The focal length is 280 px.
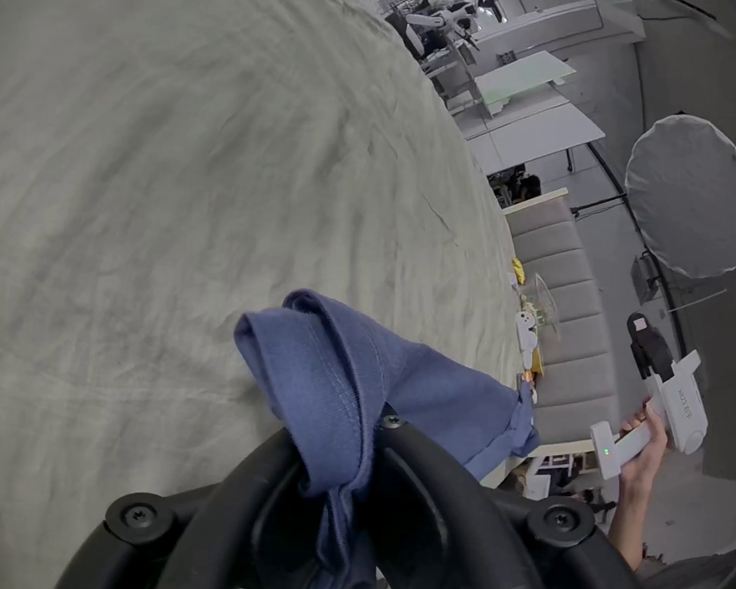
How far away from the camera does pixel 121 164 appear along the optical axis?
7.6 cm

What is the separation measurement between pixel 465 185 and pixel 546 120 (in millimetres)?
3057

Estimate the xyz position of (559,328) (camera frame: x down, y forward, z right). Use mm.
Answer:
(144, 986, 777)

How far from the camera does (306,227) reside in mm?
160

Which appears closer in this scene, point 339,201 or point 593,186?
point 339,201

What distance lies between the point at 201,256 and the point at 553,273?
1314 millimetres

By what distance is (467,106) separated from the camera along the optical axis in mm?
3298

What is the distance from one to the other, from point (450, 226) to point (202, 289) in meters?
0.393

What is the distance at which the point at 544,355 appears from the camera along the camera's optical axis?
0.984 metres

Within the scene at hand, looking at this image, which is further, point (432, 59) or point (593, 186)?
point (593, 186)

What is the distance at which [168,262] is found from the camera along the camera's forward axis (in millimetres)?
91

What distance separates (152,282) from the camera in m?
0.084

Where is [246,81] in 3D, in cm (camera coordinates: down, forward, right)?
(-13.6, 13.6, -7.6)

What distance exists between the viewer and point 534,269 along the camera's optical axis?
113.9 cm

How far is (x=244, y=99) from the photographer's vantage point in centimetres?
13.4

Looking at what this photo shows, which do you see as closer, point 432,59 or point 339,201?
point 339,201

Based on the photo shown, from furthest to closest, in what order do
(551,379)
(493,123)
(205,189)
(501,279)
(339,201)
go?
(493,123) > (551,379) > (501,279) > (339,201) > (205,189)

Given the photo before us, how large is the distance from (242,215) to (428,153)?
411 mm

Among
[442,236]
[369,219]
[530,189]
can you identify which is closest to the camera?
[369,219]

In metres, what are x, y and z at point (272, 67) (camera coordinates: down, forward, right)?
(-0.169, 0.157, -0.069)

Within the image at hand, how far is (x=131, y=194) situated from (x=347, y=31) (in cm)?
42.9

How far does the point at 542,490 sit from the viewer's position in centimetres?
155.4

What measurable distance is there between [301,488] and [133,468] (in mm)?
60
